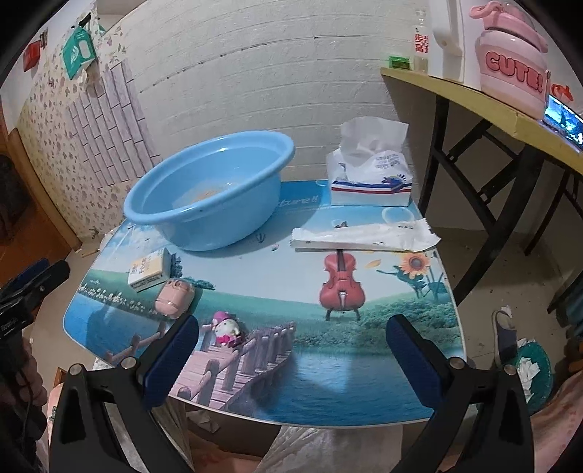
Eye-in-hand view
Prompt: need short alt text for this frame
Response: Wrist camera view of a decorated table with a blue basin and small items.

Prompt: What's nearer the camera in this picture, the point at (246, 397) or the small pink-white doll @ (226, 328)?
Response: the point at (246, 397)

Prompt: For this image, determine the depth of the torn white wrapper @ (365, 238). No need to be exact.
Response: 25 cm

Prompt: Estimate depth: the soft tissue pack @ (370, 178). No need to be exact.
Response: 29 cm

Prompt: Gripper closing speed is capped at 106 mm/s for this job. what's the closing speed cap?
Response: 106 mm/s

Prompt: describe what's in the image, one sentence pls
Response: A table with a printed seaside-style cover holds a blue basin, a tissue pack, a white wrapper and a few small items, with black gripper fingers reaching in from the bottom and a wood-topped desk on the right.

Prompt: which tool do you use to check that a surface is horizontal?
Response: A spirit level

